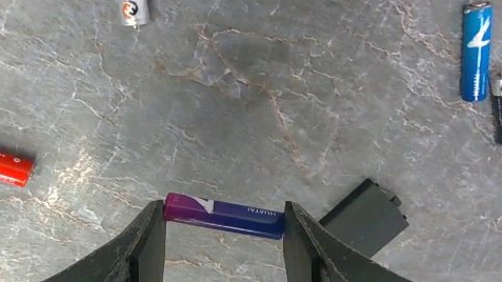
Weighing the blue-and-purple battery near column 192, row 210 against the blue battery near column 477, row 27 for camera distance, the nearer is the blue-and-purple battery.
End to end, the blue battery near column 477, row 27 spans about 1.7 inches.
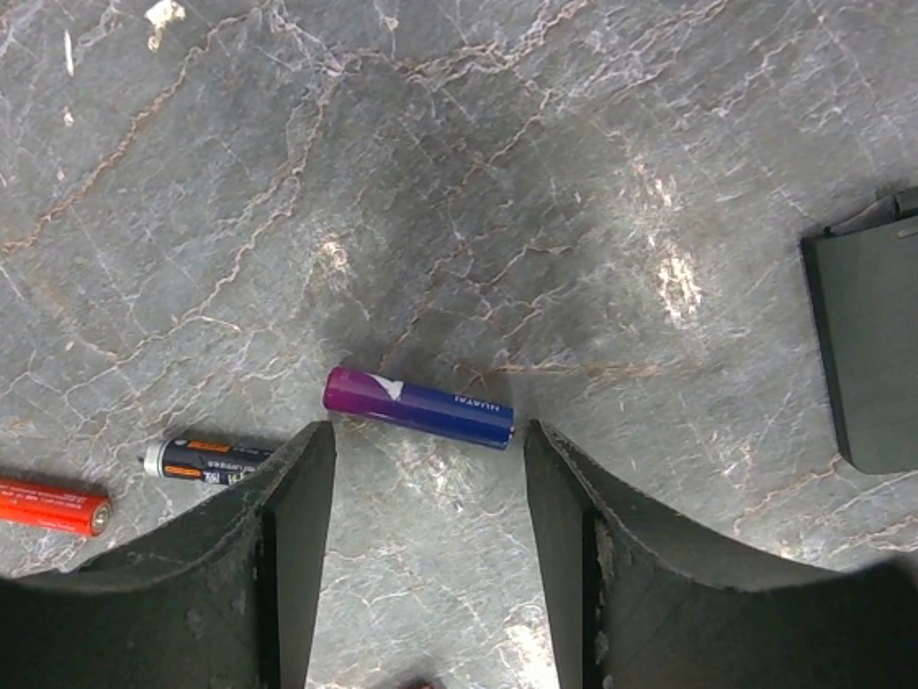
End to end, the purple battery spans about 1.7 inches.
